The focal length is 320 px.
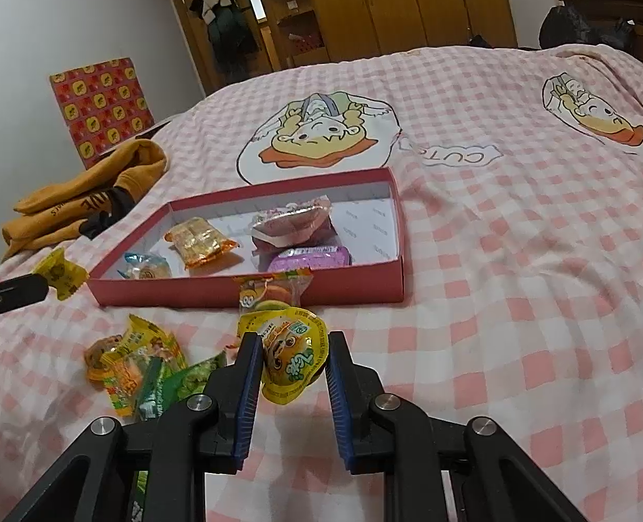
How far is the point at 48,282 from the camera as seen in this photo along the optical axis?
15.5cm

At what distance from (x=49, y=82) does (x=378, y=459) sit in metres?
2.34

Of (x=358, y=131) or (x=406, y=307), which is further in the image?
(x=358, y=131)

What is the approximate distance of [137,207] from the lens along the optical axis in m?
0.45

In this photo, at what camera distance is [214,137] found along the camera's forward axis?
22.75 inches

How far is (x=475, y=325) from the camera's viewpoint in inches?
6.09

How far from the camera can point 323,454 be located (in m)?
0.13

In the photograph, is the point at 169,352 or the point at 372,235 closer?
the point at 169,352

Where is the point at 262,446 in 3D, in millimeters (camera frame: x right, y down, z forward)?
(-27, 89, 134)

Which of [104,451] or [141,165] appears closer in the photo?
[104,451]

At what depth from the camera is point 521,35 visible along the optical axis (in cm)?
172.4

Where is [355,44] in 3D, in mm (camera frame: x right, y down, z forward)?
(309, -1730, 2141)

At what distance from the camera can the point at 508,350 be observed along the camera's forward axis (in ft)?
0.43

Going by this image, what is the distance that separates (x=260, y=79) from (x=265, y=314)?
31.50 inches

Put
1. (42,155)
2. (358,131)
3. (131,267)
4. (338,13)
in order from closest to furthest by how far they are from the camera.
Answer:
(131,267)
(358,131)
(42,155)
(338,13)

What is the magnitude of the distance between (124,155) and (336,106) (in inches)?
16.67

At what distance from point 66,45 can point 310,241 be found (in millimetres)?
2441

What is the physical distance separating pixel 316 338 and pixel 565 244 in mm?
205

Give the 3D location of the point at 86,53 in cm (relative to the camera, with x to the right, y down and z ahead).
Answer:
(-163.3, -149.3, 146.0)

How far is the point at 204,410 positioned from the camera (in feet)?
0.23

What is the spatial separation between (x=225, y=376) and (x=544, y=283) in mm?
184

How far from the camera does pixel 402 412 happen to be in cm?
7.3

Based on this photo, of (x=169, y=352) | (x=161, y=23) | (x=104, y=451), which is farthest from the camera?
(x=161, y=23)
